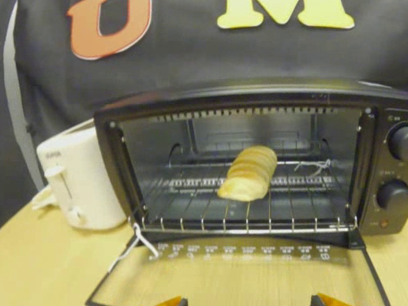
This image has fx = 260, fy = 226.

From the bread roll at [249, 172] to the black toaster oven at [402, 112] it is 15.9 centimeters.
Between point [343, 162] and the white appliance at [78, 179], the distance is 32.3 centimeters.
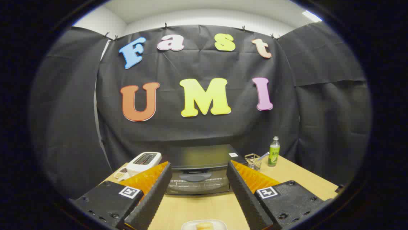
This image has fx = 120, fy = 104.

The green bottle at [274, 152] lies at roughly 52.6 centimeters from the camera.
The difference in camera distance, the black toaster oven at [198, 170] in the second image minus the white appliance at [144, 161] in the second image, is -8.9 centimeters.
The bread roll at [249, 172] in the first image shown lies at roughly 25.1 centimeters from the camera.
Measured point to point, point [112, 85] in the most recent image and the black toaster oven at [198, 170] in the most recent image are 93.4 centimeters apart.
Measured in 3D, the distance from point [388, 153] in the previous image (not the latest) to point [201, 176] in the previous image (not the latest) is 25.9 centimeters.
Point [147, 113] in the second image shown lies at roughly 72.5 centimeters from the camera.
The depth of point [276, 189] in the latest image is 5.9 centimeters.
